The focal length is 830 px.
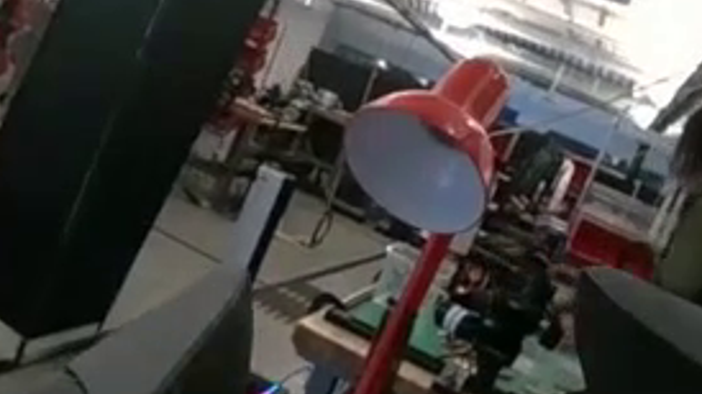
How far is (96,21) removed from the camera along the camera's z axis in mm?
3148

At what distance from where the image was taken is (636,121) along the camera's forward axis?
529.7cm

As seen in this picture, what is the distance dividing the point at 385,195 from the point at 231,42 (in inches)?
114.82

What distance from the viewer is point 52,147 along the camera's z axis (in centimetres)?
318.8

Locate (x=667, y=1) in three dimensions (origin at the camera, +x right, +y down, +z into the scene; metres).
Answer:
(2.031, -1.260, 5.268)

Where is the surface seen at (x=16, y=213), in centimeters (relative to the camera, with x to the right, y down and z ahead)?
(-130.0, 6.3, 322.6)

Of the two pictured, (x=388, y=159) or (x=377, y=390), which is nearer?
(x=388, y=159)

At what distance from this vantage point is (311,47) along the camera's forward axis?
5702mm

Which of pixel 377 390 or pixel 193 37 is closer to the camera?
pixel 377 390

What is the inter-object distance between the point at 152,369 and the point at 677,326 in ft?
0.17

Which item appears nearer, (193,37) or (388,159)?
(388,159)

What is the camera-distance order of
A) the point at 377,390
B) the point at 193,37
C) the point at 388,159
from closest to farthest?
the point at 388,159 < the point at 377,390 < the point at 193,37

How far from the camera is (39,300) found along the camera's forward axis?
315.3 cm

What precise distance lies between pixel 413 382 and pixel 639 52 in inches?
163.64

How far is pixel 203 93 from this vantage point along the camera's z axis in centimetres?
345.3

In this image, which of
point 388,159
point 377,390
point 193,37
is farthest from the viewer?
point 193,37

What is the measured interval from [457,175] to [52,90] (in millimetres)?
2905

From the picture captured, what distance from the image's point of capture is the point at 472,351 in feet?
6.11

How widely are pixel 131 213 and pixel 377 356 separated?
2817mm

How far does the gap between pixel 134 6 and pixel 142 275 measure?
169.3 cm

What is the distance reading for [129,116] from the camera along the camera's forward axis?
313.7 centimetres

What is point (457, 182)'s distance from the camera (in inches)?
24.26

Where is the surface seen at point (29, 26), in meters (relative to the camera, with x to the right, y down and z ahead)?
(-1.740, -0.923, 4.446)
